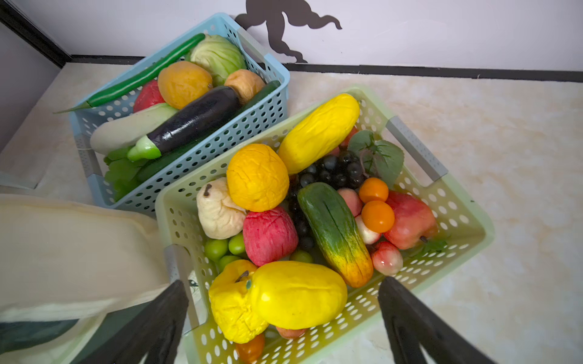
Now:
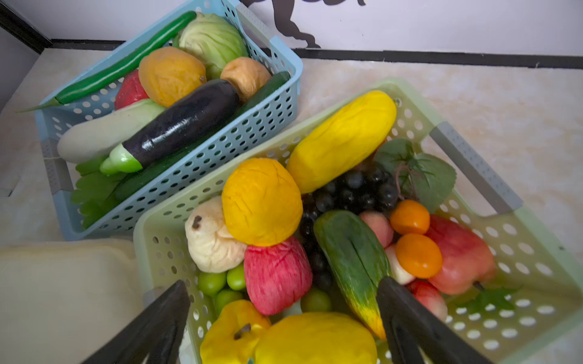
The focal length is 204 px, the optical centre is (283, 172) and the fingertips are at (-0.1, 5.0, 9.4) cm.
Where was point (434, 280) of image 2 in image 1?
[391, 236]
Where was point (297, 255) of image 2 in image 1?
[285, 220]
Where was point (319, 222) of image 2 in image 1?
[302, 190]
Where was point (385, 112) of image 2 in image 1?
[350, 108]
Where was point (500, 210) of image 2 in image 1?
[434, 179]
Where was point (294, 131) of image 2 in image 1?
[282, 125]
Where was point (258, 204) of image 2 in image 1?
[255, 173]
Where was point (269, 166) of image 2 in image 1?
[263, 148]
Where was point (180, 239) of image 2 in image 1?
[190, 214]
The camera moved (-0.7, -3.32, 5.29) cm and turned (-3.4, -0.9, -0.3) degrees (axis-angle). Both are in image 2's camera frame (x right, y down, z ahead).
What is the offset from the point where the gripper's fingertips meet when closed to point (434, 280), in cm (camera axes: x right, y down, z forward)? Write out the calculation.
In image 1: (391, 236)
Lens distortion: small
With the camera's turn undone = (391, 236) rotated by (3.4, 0.9, 0.3) degrees = (393, 224)
Shift in y = 224 − 280 = -56 px
Pixels from centre = 224 − 172 = 52 px
Depth = (focal length × move down − pixels from centre × move ahead) / shift = (204 × (-3.32) − 52 × 5.29) / (-56) = (-677.28 − 275.08) / (-56) = -952.36 / (-56) = 17.0 cm
Right of the camera ≈ 12.7 cm
Down from the camera ≈ 8.4 cm
Offset = (right, down, depth) − fingertips = (12.7, 8.4, 17.0) − (-0.1, 5.0, 9.4) = (12.8, 3.4, 7.6) cm
Is that point where the fingertips would close? no
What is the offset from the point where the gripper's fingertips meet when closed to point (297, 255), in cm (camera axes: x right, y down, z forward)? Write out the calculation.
In image 1: (285, 220)
Lens distortion: small
With the camera's turn undone = (285, 220) rotated by (3.4, 0.9, 0.3) degrees = (288, 207)
Shift in y = 207 − 255 = -48 px
Pixels from centre = 207 − 172 = 35 px
Depth = (focal length × move down − pixels from centre × move ahead) / shift = (204 × (-3.32) − 35 × 5.29) / (-48) = (-677.28 − 185.15) / (-48) = -862.43 / (-48) = 18.0 cm
Right of the camera ≈ 1.3 cm
Down from the camera ≈ 6.9 cm
Offset = (right, down, depth) − fingertips = (1.3, 6.9, 18.0) − (-0.1, 5.0, 9.4) = (1.4, 1.9, 8.6) cm
Is that point where the fingertips would close? no
